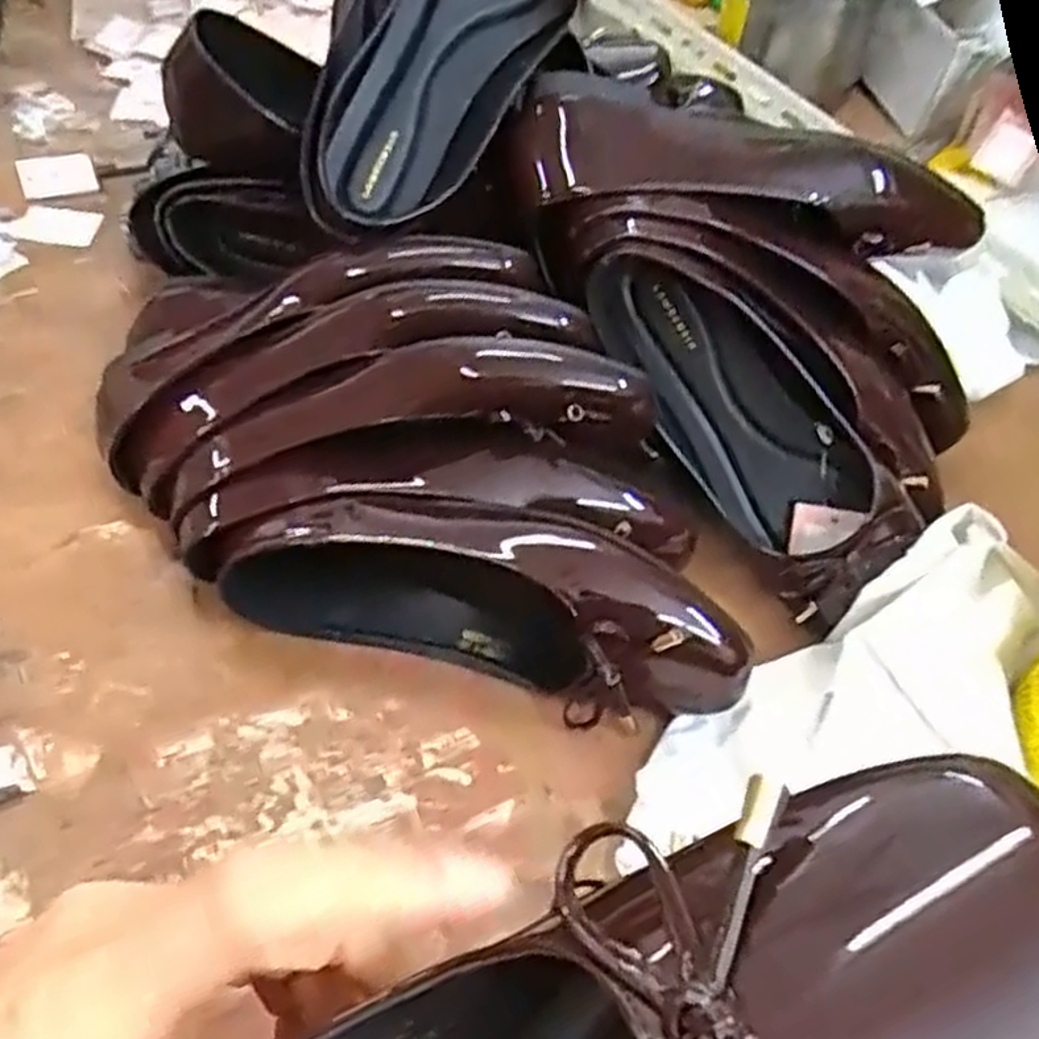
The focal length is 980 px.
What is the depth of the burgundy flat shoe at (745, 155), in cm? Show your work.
Edges: (508, 161), (979, 206)
True size across the view ~ 24.6 cm
Size in pixels = sqrt((979 - 508)**2 + (206 - 161)**2) = 473 px
Depth = focal length * true size / size in pixels = 980 * 24.6 / 473 = 51.0 cm
